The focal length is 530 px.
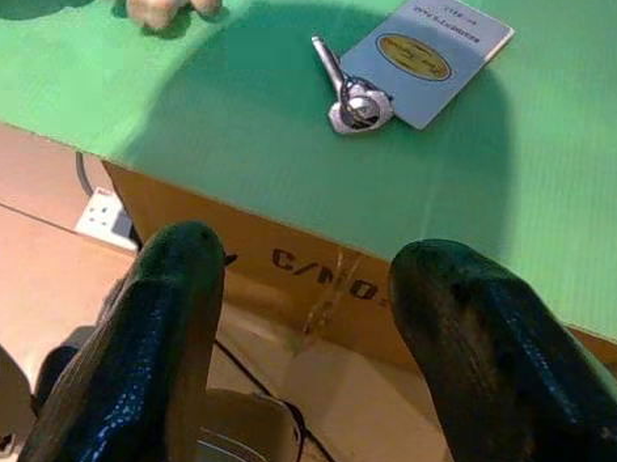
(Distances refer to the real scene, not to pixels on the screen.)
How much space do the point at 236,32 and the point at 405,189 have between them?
0.112 metres

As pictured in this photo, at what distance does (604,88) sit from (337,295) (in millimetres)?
342

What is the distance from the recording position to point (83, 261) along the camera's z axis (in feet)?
2.555

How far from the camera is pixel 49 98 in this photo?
221 mm

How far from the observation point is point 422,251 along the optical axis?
9.3 cm

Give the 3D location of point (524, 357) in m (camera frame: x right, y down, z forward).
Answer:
(0.026, 0.015, 0.065)

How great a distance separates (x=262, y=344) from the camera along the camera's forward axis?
0.770 metres

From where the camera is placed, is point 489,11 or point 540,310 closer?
point 540,310

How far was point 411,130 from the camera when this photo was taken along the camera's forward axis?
23.4cm

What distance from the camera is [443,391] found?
87mm

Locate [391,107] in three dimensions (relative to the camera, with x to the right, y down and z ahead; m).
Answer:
(0.036, -0.055, 0.232)

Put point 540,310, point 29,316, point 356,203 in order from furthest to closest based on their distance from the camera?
point 29,316 → point 356,203 → point 540,310

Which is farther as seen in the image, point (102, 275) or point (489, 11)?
point (102, 275)

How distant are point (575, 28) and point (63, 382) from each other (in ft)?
0.957

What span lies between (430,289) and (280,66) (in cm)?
18.0

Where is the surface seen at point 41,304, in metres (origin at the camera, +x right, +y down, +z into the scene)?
(-0.396, 0.109, 0.748)

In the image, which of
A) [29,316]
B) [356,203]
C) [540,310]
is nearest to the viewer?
[540,310]

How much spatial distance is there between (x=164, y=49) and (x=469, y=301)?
0.689 feet

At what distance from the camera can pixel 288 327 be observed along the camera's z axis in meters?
0.783

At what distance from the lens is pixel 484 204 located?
221 mm

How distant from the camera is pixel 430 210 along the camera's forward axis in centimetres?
21.8

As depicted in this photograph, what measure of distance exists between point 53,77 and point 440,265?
21.0 cm

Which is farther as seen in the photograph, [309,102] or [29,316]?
[29,316]
